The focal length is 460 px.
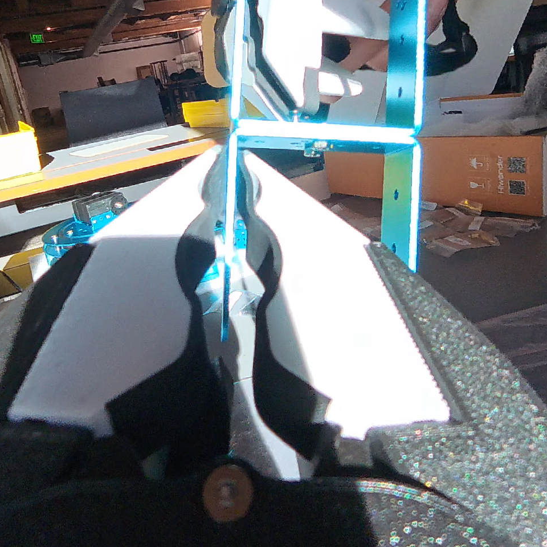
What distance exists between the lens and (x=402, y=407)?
7.1cm

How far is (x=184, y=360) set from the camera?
0.241ft

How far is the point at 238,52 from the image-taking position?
13.5 centimetres

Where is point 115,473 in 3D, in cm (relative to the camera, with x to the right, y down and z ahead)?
(-2.0, 2.3, 6.0)

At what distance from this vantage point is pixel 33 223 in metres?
1.232

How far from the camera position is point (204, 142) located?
4.300 ft

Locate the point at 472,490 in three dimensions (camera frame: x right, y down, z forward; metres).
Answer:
(0.023, 0.025, 0.063)

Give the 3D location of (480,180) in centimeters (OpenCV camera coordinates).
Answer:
(22.6, -11.1, 51.6)

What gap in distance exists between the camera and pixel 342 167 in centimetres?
65.0

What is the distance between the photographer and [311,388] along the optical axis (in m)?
0.072

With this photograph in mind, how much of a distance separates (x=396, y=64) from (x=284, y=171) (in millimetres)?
655

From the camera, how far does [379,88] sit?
0.563 m

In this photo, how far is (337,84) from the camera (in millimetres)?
191

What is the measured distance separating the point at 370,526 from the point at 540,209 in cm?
51.4

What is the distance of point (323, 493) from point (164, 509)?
18 mm
